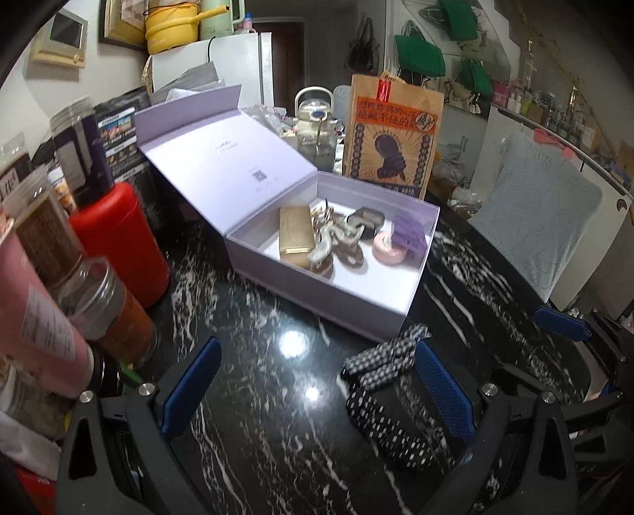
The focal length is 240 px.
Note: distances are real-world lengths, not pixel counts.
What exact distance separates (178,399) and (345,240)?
0.856 feet

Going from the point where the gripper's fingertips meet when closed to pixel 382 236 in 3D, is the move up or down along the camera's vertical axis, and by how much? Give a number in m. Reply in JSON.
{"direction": "up", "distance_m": 0.079}

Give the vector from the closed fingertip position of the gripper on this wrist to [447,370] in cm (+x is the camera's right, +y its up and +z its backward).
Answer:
(5.1, -0.5, 5.2)

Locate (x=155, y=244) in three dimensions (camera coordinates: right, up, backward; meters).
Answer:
(-0.206, 0.030, -0.262)

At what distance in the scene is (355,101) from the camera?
303 millimetres

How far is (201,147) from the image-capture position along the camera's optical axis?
0.309 metres

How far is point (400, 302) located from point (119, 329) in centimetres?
30.7

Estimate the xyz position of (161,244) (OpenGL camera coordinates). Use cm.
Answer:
(-26.3, 4.1, -35.3)

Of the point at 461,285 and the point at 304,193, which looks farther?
the point at 304,193

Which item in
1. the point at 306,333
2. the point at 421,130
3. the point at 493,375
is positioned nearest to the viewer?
the point at 493,375

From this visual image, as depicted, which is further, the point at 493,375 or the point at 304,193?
the point at 304,193

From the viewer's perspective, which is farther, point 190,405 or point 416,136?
point 416,136

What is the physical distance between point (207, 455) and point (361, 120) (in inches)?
18.36

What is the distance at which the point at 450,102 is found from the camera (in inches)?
65.16

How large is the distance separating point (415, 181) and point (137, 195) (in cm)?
45.8

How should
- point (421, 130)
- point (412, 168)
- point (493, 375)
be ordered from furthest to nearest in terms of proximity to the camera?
point (412, 168) > point (421, 130) > point (493, 375)

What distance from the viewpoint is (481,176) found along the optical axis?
1375 millimetres

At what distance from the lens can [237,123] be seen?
1.202 feet

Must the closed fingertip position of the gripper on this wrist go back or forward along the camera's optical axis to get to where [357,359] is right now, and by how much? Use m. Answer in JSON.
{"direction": "forward", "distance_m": 0.079}

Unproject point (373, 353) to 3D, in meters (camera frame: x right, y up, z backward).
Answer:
(0.053, -0.078, -0.210)

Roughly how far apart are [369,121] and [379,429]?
39.8cm

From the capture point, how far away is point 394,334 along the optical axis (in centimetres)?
22.3

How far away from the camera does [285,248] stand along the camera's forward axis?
0.283m

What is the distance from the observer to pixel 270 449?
0.165 m

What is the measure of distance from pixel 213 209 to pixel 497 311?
39.8 centimetres

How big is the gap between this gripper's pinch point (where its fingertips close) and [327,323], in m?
0.133

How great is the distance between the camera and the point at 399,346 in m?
0.208
